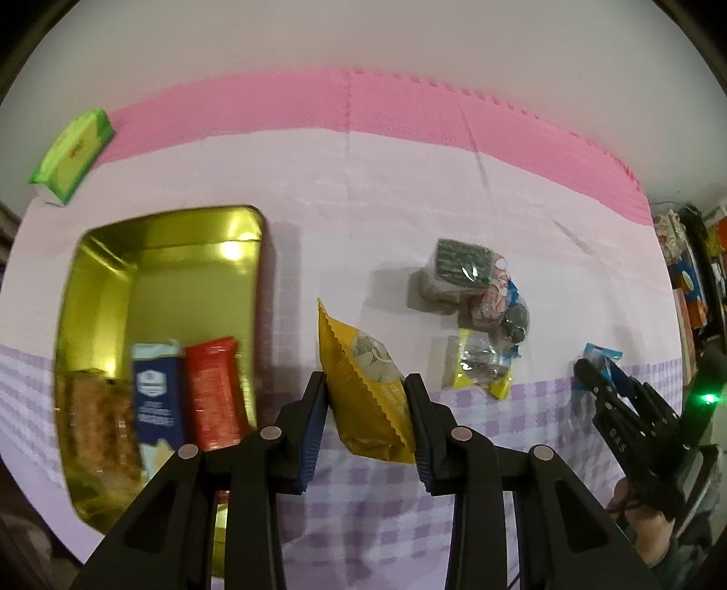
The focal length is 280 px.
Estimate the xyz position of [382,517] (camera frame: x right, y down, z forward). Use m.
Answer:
(0.012, 0.142, 0.153)

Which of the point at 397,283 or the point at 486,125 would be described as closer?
the point at 397,283

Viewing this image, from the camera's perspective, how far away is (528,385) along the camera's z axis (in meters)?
0.19

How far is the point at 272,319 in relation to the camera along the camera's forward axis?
7.15 inches

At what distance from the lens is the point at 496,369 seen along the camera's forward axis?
180 millimetres

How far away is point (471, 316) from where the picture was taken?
186mm

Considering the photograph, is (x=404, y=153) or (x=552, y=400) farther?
(x=404, y=153)

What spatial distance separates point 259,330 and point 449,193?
19.8 cm

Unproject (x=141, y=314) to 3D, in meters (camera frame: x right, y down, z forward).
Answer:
(-0.174, 0.004, 0.167)

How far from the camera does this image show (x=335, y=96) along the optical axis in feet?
0.83

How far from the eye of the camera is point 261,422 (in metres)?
0.16

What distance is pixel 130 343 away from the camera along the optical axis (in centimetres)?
16.0

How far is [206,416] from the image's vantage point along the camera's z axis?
14.6 centimetres

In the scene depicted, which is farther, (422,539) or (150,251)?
(150,251)

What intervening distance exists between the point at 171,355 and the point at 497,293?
211mm

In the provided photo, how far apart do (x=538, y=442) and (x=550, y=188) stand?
0.28 metres

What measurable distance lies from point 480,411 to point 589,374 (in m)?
0.11

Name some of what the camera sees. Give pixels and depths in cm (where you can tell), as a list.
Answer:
- dark square pack [460,263]: 15.2 cm
- red bar [211,390]: 15.3 cm
- brownish pack [93,426]
- green box [73,154]
- tablecloth [363,182]: 22.2 cm
- dark blue bar [151,394]: 13.1 cm
